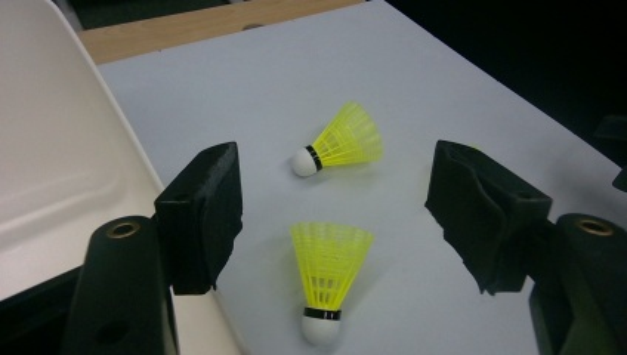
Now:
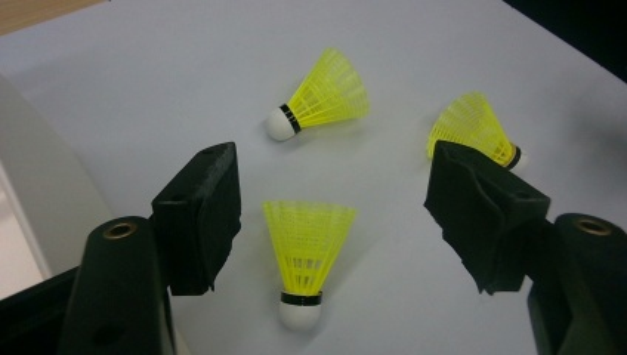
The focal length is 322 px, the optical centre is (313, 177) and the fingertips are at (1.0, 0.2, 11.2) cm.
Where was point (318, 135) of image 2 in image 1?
[335, 174]
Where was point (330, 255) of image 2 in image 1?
[350, 274]
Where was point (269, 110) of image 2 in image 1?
[295, 149]
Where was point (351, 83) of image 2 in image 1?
[368, 131]
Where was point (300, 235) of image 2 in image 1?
[323, 255]
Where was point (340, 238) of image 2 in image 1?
[359, 259]
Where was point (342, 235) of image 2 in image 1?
[361, 257]
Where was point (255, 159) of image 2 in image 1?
[279, 191]
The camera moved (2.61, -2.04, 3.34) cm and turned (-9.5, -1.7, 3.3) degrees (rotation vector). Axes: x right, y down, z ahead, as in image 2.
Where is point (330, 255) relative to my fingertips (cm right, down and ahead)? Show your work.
Match in image 1: (350, 274)
Lens distortion: small
With the camera's turn undone = (350, 274) rotated by (9.5, 1.7, -3.3) degrees = (362, 216)
Disparity in y = 216 − 255 = -39 px
Pixels from centre = 216 − 177 = 39 px
Depth = (focal length × move down − pixels from centre × move ahead) ÷ disparity = (322 × (-2.04) − 39 × 3.34) ÷ (-39) = (-656.88 − 130.26) ÷ (-39) = -787.14 ÷ (-39) = 20.2 cm
Right of the camera = (x − centre x) × depth ÷ focal length = (330 − 313) × 20.2 ÷ 322 = 1.1 cm
Down from the camera = (y − centre y) × depth ÷ focal length = (255 − 177) × 20.2 ÷ 322 = 4.9 cm
Offset = (right, down, depth) − fingertips = (1.1, 4.9, 20.2) − (1.0, 0.2, 11.2) = (0.1, 4.7, 9.0) cm
If I closed now, would that point be between the fingertips? no
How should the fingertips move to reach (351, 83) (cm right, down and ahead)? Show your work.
Match in image 1: (368, 131)
Lens distortion: small
With the camera's turn undone = (368, 131) rotated by (9.5, 1.7, -3.3) degrees = (376, 71)
Disparity in x = 376 − 351 = 25 px
Pixels from centre = 376 − 313 = 63 px
Depth = (focal length × move right − pixels from centre × move ahead) ÷ disparity = (322 × 2.61 − 63 × 3.34) ÷ 25 = (840.42 − 210.42) ÷ 25 = 630 ÷ 25 = 25.2 cm
Right of the camera = (x − centre x) × depth ÷ focal length = (351 − 313) × 25.2 ÷ 322 = 3.0 cm
Down from the camera = (y − centre y) × depth ÷ focal length = (83 − 177) × 25.2 ÷ 322 = -7.4 cm
Offset = (right, down, depth) − fingertips = (3.0, -7.4, 25.2) − (1.0, 0.2, 11.2) = (2.0, -7.6, 14.0) cm
If I closed now, would that point be between the fingertips? no
